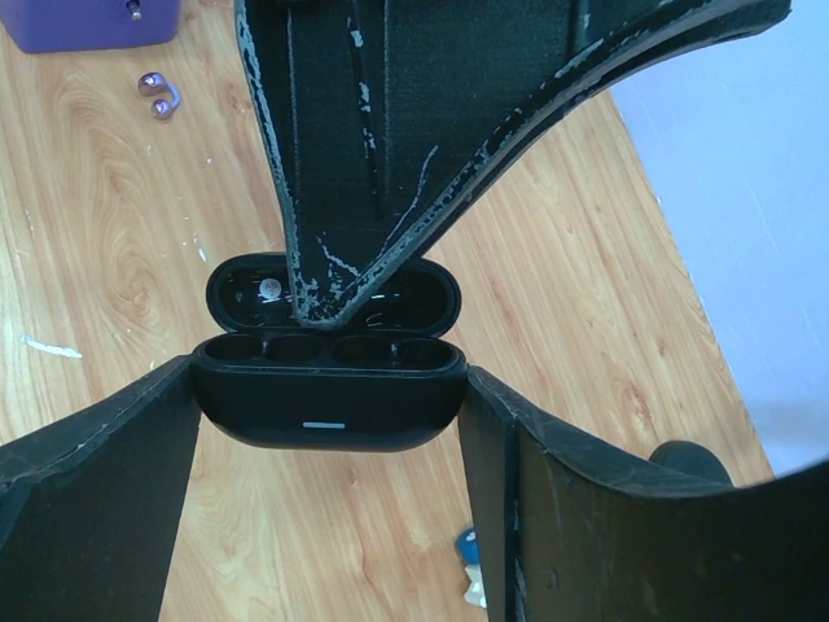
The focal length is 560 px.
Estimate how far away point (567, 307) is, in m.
0.50
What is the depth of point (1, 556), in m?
0.07
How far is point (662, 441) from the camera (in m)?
0.51
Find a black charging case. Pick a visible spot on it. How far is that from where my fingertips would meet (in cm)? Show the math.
Where the fingertips would meet: pixel (328, 375), depth ≈ 14.9 cm
Black charging case: pixel (358, 388), depth ≈ 12.5 cm
Forward = object depth − fingertip depth = 12.5 − 14.9 = -2.4 cm
Right of the fingertips ≈ 0.8 cm
Down from the fingertips ≈ 0.0 cm
Straight-line distance = √(forward² + right² + down²) = √((-2.4)² + 0.8² + 0.0²) = 2.5 cm
